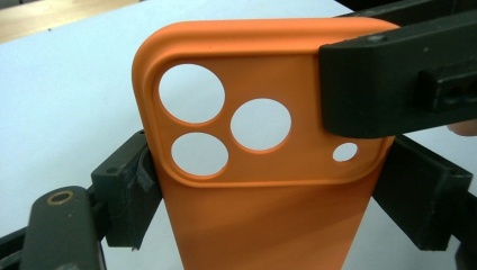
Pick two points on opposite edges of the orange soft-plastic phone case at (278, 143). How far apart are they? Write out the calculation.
Actual size ≈ 7.0 cm
Endpoints: (149, 145), (390, 142)
Size in pixels = √((390 − 149)² + (145 − 142)²) = 241 px
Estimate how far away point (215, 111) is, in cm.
25.0
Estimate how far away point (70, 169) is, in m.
0.195
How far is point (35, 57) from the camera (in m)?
0.255
